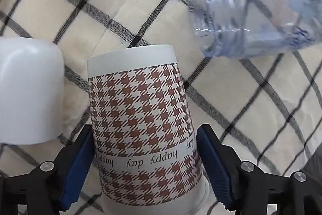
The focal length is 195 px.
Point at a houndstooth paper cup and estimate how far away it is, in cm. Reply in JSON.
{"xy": [143, 132], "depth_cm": 8.2}
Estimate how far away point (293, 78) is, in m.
0.163
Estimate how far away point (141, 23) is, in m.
0.152
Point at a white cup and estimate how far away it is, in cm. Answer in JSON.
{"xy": [23, 90], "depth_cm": 10.2}
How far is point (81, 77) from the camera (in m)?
0.156
